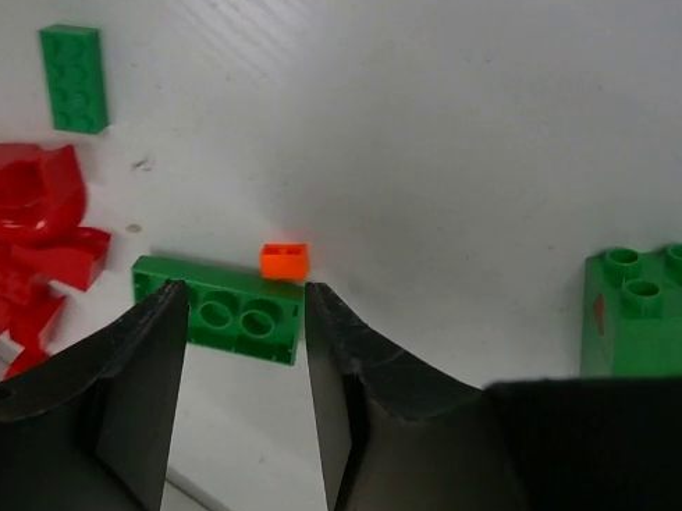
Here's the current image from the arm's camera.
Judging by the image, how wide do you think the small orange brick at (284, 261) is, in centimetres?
1.6cm.

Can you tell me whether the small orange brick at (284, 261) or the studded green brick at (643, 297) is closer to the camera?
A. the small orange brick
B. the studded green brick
B

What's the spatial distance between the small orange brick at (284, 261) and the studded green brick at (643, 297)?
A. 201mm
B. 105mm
B

